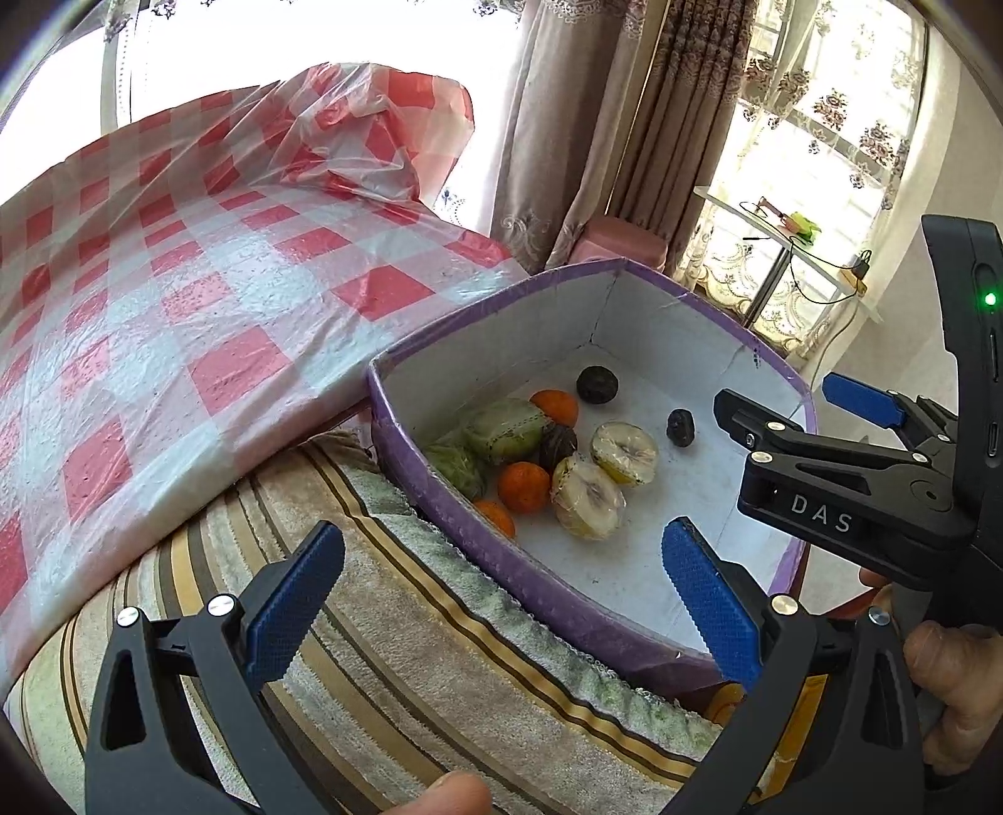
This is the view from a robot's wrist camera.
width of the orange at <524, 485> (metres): 0.037
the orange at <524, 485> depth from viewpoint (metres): 0.267
